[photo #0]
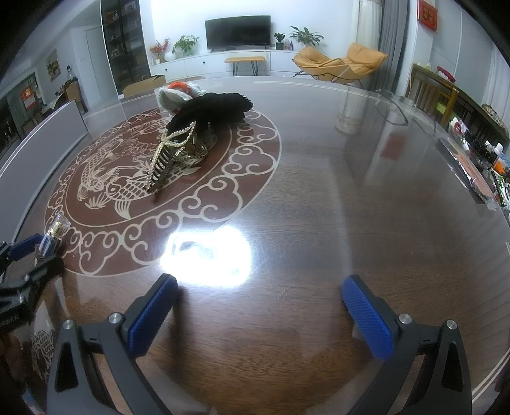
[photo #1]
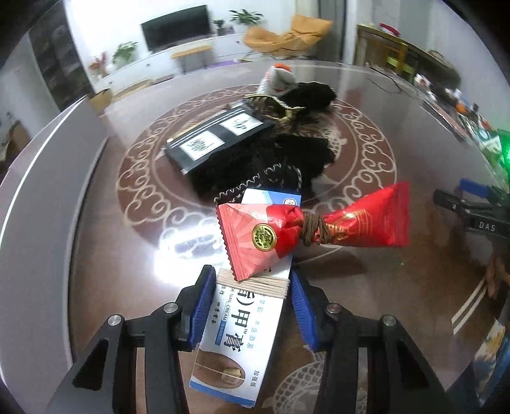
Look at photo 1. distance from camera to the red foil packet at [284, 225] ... 101 millimeters.
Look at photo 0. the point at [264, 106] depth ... 268 millimeters.
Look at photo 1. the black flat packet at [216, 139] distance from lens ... 163 millimeters.
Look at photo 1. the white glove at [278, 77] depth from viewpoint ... 183 millimeters.
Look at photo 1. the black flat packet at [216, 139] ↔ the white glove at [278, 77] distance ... 116 millimeters.
